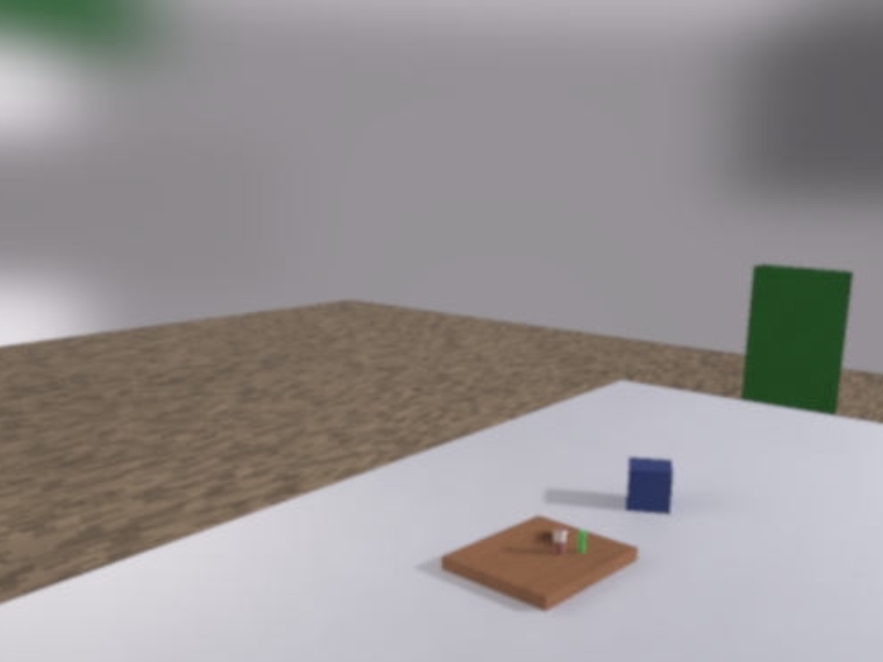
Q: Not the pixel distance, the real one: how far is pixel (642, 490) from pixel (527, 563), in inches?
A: 8.7
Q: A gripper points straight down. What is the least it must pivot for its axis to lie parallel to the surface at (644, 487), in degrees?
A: 0
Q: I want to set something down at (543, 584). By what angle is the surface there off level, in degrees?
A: 1
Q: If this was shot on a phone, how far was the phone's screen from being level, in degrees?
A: 80
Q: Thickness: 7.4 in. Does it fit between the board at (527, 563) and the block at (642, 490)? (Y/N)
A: N
